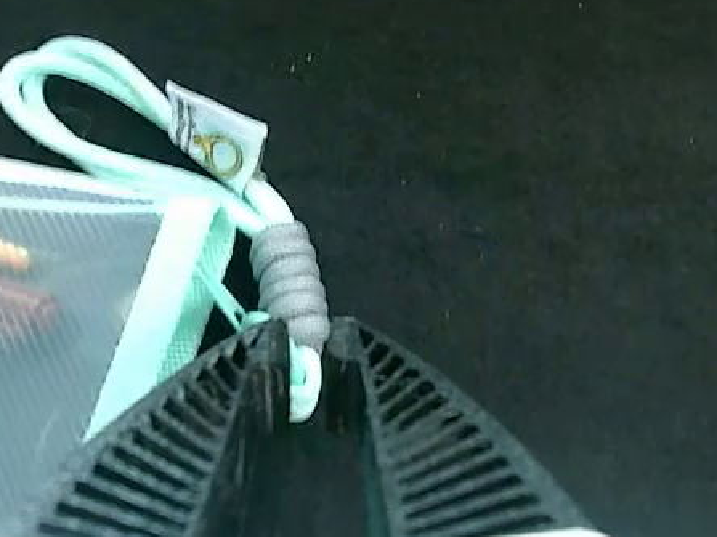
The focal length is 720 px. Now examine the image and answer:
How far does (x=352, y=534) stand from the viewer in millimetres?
164

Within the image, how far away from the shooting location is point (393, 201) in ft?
0.662

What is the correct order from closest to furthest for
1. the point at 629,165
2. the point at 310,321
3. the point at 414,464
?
the point at 414,464, the point at 310,321, the point at 629,165

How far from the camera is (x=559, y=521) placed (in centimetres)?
8.8

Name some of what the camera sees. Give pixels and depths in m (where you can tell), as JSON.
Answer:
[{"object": "teal cord", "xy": [130, 80]}, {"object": "grey coiled sleeve", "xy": [289, 271], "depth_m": 0.165}]

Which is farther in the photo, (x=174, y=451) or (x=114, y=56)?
(x=114, y=56)

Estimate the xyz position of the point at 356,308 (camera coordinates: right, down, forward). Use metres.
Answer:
(0.000, 0.010, 0.187)

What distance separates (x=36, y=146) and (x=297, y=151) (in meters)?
0.076

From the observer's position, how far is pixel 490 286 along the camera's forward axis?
191 mm

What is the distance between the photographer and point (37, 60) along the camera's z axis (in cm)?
20.7

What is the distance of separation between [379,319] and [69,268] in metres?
0.078

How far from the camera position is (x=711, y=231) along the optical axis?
0.650 ft

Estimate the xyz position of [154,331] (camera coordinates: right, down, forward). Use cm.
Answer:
(-4.4, 1.4, 15.7)

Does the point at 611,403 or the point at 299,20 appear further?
the point at 299,20

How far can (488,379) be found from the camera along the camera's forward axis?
18.0 centimetres

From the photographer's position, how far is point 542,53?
0.226 metres

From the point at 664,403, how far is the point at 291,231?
0.099 meters

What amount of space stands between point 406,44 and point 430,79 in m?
0.016
